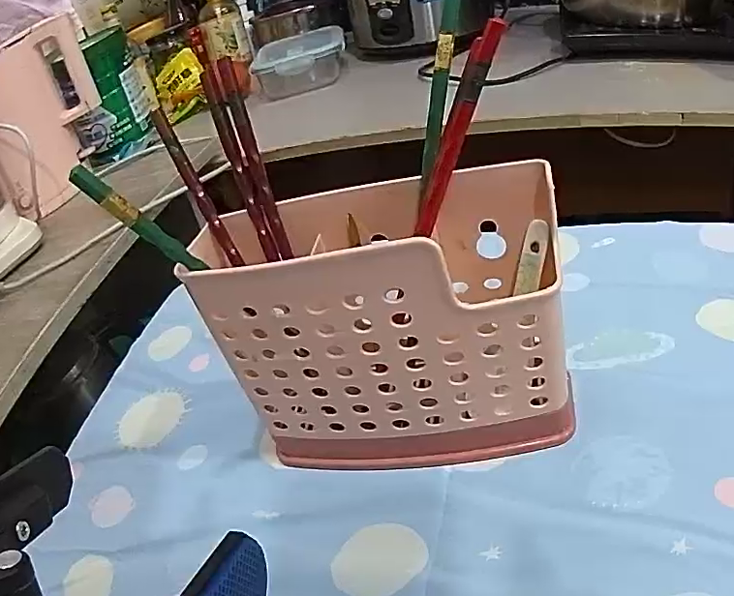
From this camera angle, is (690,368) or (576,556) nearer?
(576,556)

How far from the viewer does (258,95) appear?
0.974 metres

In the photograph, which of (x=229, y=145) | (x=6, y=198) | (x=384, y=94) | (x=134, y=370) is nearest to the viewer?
(x=229, y=145)

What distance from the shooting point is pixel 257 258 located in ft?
1.118

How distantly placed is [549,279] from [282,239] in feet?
0.472

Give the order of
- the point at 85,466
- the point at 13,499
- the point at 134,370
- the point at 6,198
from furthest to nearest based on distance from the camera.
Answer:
1. the point at 6,198
2. the point at 134,370
3. the point at 85,466
4. the point at 13,499

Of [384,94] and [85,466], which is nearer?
[85,466]

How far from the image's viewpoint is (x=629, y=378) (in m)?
0.338

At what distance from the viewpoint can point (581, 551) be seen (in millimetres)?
259

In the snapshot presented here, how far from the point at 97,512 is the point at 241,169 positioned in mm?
257

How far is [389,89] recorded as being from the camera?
0.815 meters

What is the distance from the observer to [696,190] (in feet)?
2.415

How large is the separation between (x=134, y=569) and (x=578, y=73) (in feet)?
2.440

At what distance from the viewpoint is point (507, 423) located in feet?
1.029

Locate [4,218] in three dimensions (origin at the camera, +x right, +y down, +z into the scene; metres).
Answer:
(-0.459, -0.110, 0.646)

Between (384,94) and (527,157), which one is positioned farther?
(384,94)

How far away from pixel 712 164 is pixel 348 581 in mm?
715

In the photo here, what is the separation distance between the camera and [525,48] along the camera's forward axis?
2.809 feet

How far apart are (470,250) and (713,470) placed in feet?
0.584

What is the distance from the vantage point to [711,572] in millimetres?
224

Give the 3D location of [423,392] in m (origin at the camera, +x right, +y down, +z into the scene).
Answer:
(0.029, 0.048, 0.304)

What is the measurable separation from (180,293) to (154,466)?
0.755ft

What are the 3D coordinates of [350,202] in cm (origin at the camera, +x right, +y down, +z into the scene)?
(-1.0, -5.0, 31.7)
